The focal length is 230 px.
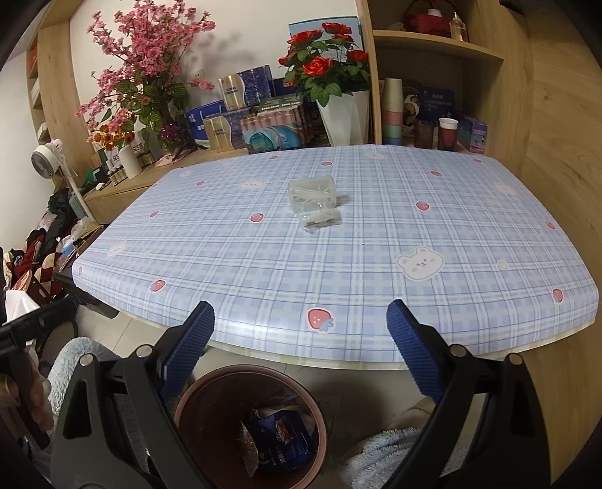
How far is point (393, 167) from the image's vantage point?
499mm

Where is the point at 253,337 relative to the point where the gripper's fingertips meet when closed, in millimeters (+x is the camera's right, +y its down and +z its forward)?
(-56, 73, 114)

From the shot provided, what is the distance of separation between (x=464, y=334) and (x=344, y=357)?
5.37 inches

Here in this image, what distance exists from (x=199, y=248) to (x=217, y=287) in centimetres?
10.7

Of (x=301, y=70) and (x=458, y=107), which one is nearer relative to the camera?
(x=301, y=70)

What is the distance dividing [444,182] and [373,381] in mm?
578

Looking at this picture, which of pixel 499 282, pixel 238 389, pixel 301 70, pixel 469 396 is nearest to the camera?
pixel 469 396

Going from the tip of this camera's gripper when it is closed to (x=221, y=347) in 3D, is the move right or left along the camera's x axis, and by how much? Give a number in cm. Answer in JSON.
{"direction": "left", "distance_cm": 10.1}

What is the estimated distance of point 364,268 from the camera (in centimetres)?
28.7

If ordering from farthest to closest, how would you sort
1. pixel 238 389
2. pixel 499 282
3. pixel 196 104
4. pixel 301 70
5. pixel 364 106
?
pixel 196 104, pixel 364 106, pixel 301 70, pixel 238 389, pixel 499 282

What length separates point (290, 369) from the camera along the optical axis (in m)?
0.652

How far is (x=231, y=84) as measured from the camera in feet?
2.449

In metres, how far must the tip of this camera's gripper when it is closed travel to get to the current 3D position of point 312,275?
0.163

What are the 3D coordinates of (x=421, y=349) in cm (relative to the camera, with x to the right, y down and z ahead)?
(4.7, 4.2, 7.4)

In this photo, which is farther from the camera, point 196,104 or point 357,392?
point 196,104

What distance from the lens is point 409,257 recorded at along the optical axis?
28.8cm

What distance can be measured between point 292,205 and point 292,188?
0.034 meters

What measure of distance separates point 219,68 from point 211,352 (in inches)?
49.22

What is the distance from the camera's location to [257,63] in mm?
809

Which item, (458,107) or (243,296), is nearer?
(243,296)

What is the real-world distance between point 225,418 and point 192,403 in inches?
4.78

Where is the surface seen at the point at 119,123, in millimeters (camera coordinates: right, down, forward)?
(-716, -464, 610)

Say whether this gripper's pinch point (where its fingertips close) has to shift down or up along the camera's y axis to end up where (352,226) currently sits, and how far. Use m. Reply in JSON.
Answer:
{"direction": "up", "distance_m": 0.060}

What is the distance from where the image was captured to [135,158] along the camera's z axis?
1.038 metres

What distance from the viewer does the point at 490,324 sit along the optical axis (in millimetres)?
187

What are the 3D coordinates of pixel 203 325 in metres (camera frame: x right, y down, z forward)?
(-0.047, 0.040, 0.098)

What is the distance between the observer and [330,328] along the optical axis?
0.233 m
